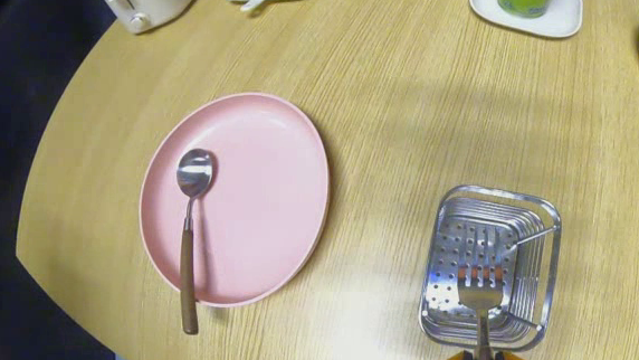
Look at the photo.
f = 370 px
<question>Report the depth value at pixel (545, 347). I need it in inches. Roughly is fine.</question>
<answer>8</answer>
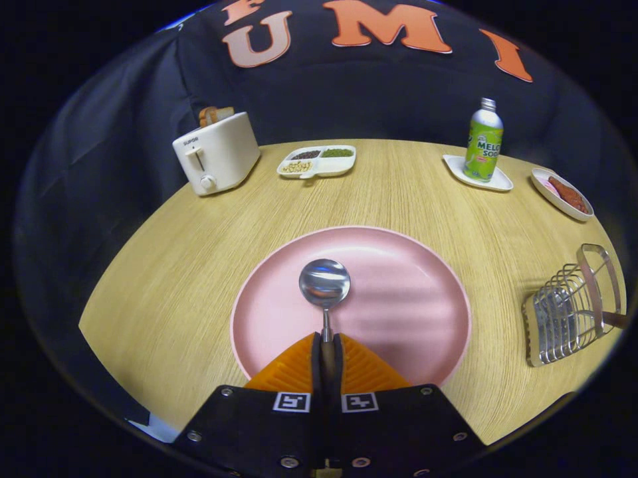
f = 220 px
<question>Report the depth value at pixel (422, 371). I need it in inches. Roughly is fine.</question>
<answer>5</answer>
